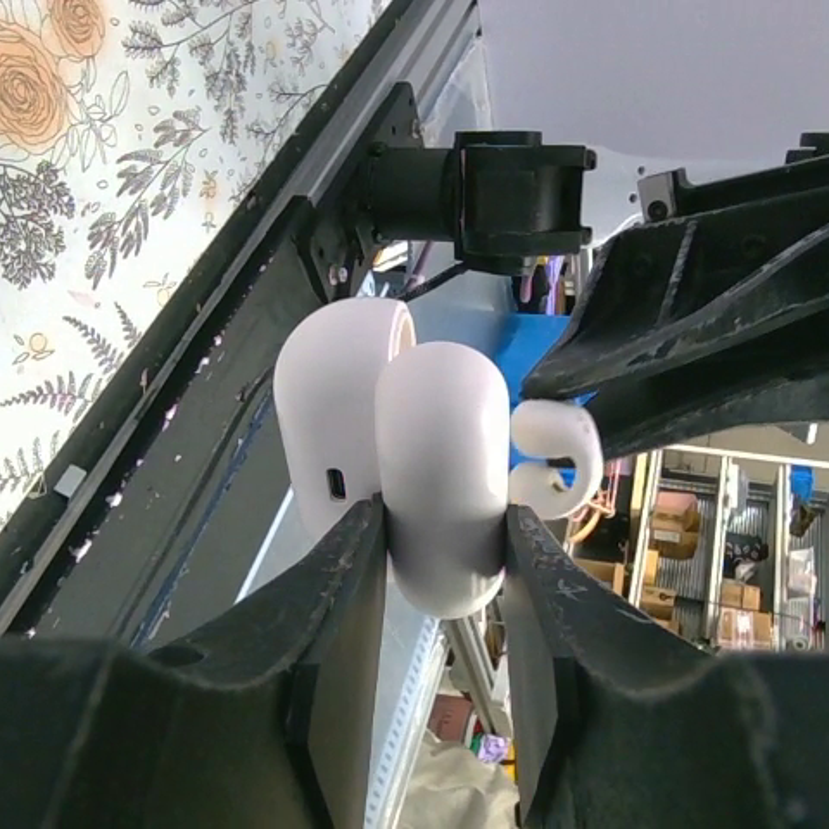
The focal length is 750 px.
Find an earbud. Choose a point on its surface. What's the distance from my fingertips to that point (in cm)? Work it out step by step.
Where the fingertips would meet: pixel (441, 516), depth ~ 14.9 cm
Earbud: pixel (441, 401), depth ~ 12.1 cm
Ahead = object depth - fingertip depth = 12.1 - 14.9 = -2.8 cm
Right of the fingertips ~ 0.0 cm
Down from the fingertips ~ -2.2 cm
Distance = sqrt(ahead**2 + right**2 + down**2) = sqrt((-2.8)**2 + 0.0**2 + (-2.2)**2) = 3.6 cm
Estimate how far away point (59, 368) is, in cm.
29.3
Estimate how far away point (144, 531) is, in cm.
34.8
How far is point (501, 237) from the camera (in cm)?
46.3
